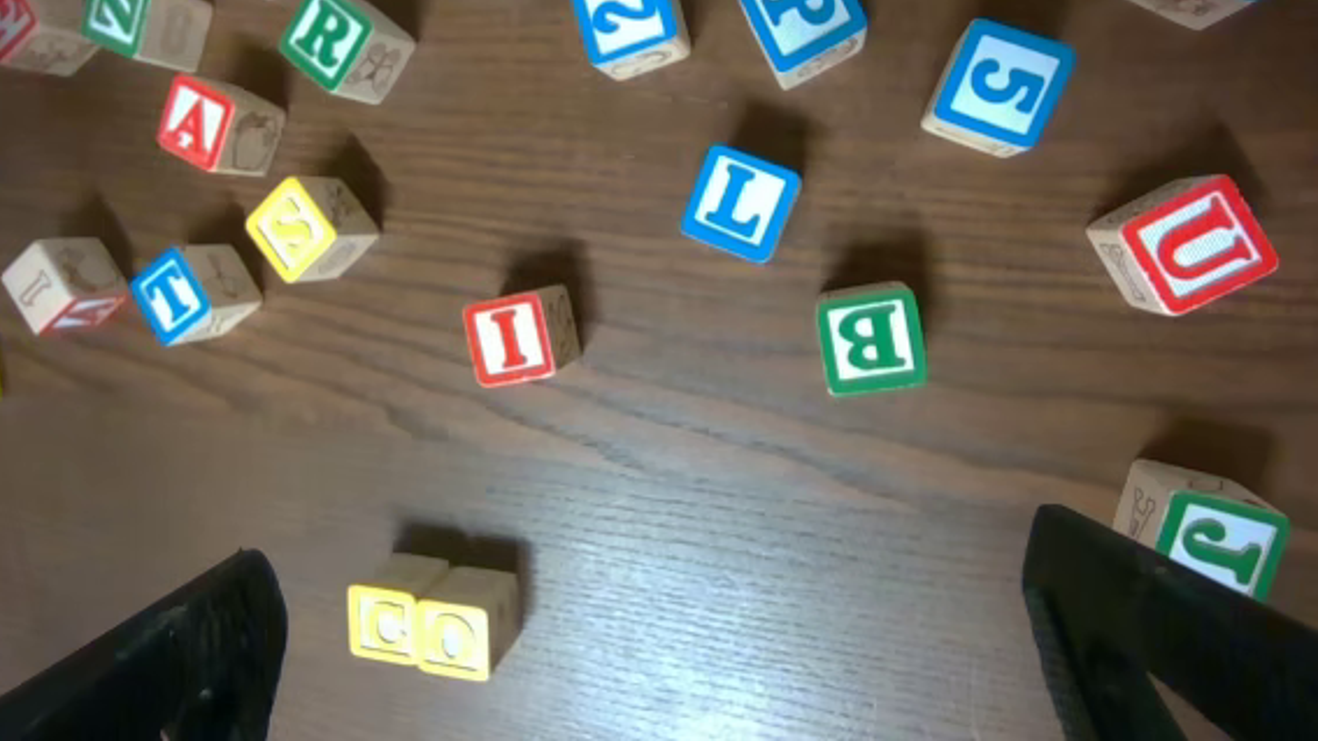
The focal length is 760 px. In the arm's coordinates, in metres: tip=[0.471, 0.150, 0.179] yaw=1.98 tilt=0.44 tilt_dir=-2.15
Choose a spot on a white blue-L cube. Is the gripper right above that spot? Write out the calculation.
White blue-L cube: pixel (803, 10)
Where the gripper would land: (757, 384)
Gap right in the picture ≈ 0.015 m
Gap up in the picture ≈ 0.119 m
Picture right, in the arm's axes = (cos(yaw), sin(yaw)) = (cos(1.98), sin(1.98)) = (-0.398, 0.917)
Picture up, in the arm's axes = (-sin(yaw), cos(yaw)) = (-0.917, -0.398)
Move = gap right × picture right + gap up × picture up = 0.015 × (-0.398, 0.917) + 0.119 × (-0.917, -0.398) = (-0.115, -0.034) m
Target = tip + move = (0.471, 0.150) + (-0.115, -0.034) = (0.356, 0.116) m
Distance to move = √((-0.115)² + (-0.034)²) = 0.120 m
Lined up (within 0.02 m)? 0.120 ≥ 0.02, so no
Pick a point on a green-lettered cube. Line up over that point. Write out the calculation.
Green-lettered cube: pixel (870, 324)
Where the gripper would land: (757, 384)
Gap right in the picture ≈ 0.037 m
Gap up in the picture ≈ 0.025 m
Picture right, in the arm's axes = (cos(yaw), sin(yaw)) = (cos(1.98), sin(1.98)) = (-0.398, 0.917)
Picture up, in the arm's axes = (-sin(yaw), cos(yaw)) = (-0.917, -0.398)
Move = gap right × picture right + gap up × picture up = 0.037 × (-0.398, 0.917) + 0.025 × (-0.917, -0.398) = (-0.038, 0.024) m
Target = tip + move = (0.471, 0.150) + (-0.038, 0.024) = (0.433, 0.174) m
Distance to move = √((-0.038)² + 0.024²) = 0.045 m
Lined up before the move (within 0.02 m)? 0.045 ≥ 0.02, so no
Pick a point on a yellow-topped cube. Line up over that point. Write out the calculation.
Yellow-topped cube: pixel (312, 228)
Where the gripper would land: (757, 384)
Gap right in the picture ≈ -0.161 m
Gap up in the picture ≈ 0.056 m
Picture right, in the arm's axes = (cos(yaw), sin(yaw)) = (cos(1.98), sin(1.98)) = (-0.398, 0.917)
Picture up, in the arm's axes = (-sin(yaw), cos(yaw)) = (-0.917, -0.398)
Move = gap right × picture right + gap up × picture up = -0.161 × (-0.398, 0.917) + 0.056 × (-0.917, -0.398) = (0.013, -0.170) m
Target = tip + move = (0.471, 0.150) + (0.013, -0.170) = (0.484, -0.020) m
Distance to move = √(0.013² + (-0.170)²) = 0.170 m
Lined up before the move (within 0.02 m)? 0.170 ≥ 0.02, so no
